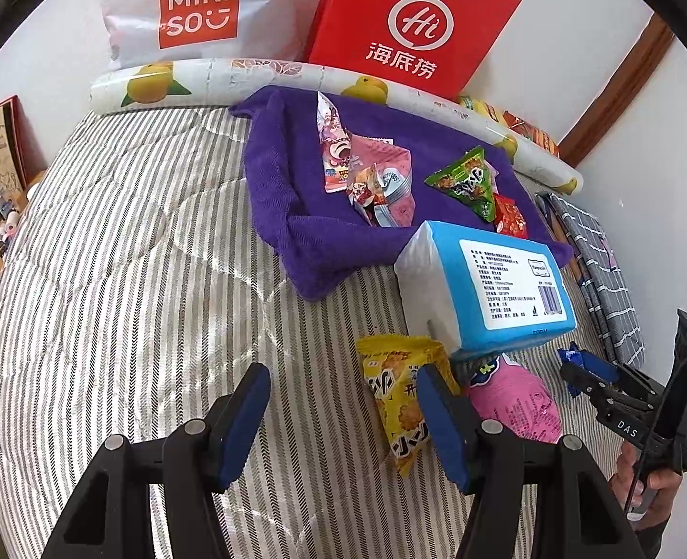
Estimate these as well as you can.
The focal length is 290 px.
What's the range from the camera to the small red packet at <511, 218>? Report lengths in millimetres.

~300 mm

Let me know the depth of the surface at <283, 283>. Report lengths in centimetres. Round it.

~20 cm

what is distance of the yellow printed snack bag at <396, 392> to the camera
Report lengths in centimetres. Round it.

~15 cm

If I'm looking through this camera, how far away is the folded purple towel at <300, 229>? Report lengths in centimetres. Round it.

~18 cm

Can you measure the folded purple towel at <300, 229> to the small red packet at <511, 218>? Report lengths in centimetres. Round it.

~26 cm

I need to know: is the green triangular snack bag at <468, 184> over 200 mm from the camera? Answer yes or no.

yes

